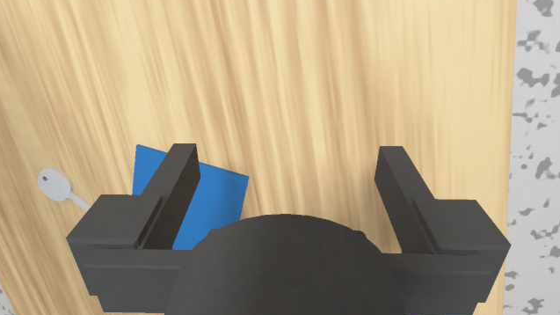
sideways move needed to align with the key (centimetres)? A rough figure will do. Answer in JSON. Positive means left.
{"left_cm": 18}
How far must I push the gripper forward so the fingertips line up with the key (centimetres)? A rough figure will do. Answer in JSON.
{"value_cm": 7}
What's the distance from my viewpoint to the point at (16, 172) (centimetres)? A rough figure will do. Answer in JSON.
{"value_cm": 25}
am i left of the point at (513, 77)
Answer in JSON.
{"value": true}
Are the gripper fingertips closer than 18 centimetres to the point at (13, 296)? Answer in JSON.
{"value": false}
